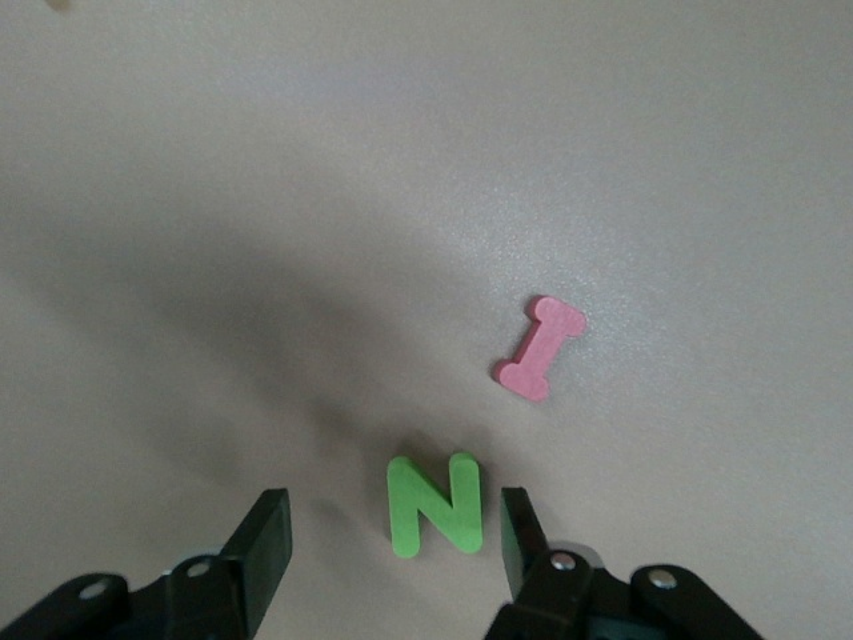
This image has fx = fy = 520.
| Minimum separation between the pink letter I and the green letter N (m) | 0.024 m |
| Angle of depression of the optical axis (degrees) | 85 deg |
